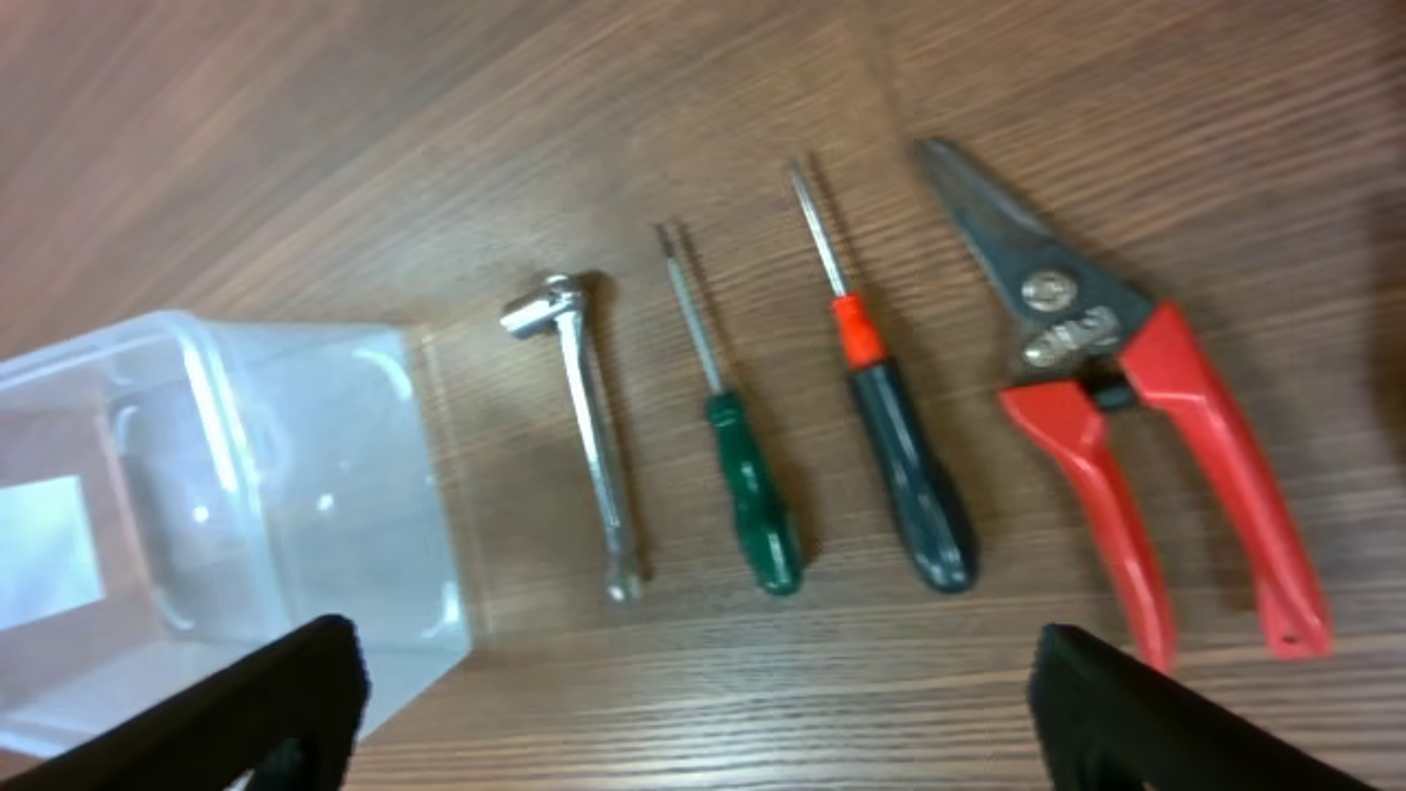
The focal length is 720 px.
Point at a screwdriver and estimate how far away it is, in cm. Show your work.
Pixel: (930, 508)
Opposite edges: (802, 165), (958, 592)
Size in the image = sqrt((958 - 802)**2 + (592 - 165)**2) = 455 px
Physical size ~ 14.5 cm
Distance = focal length * physical size / size in the image = 720 * 14.5 / 455 = 22.9 cm
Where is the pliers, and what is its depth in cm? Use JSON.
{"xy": [1110, 354], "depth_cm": 19.7}
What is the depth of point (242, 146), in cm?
35.8
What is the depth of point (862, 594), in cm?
25.0
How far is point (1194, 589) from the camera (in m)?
0.206
